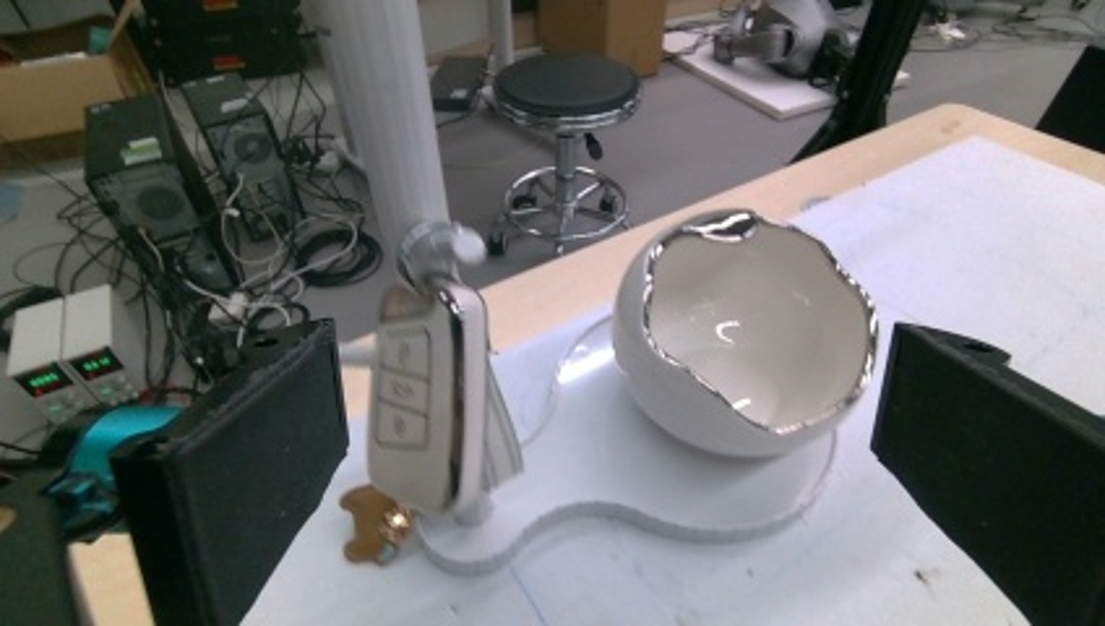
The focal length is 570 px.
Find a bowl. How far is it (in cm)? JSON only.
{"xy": [749, 345], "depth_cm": 34.3}
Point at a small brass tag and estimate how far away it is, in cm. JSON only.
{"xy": [368, 533], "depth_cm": 28.7}
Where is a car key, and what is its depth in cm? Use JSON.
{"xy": [426, 392], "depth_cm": 16.3}
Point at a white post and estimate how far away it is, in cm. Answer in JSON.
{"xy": [379, 118], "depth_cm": 14.3}
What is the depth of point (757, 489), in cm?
30.1
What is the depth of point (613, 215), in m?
1.433
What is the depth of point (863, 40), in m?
1.270
